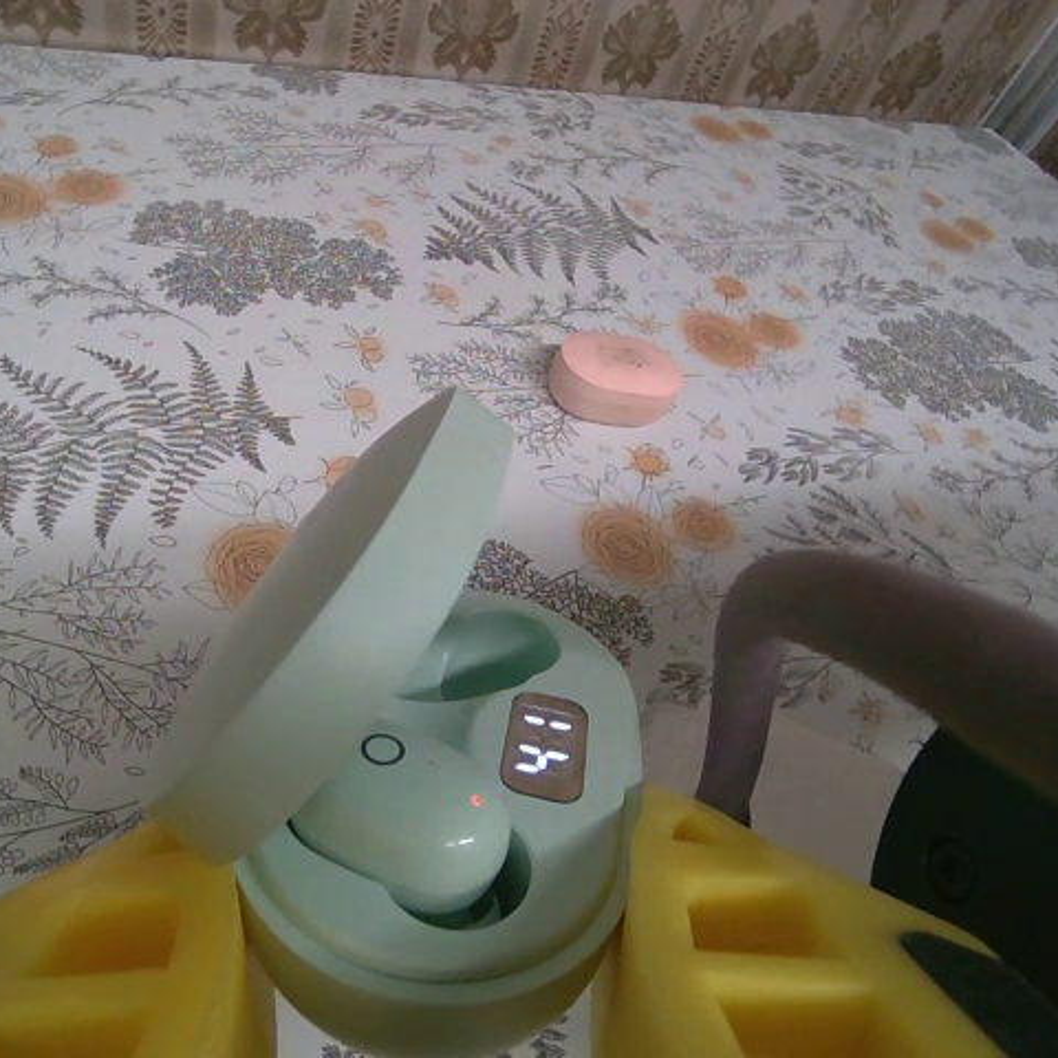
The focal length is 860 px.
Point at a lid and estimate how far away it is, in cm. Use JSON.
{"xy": [342, 629], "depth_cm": 6.2}
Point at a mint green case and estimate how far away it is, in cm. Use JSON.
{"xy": [439, 937], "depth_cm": 6.9}
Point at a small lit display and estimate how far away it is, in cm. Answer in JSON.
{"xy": [543, 752], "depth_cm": 8.8}
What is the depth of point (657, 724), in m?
0.300
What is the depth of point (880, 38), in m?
0.712
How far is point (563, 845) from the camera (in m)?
0.078
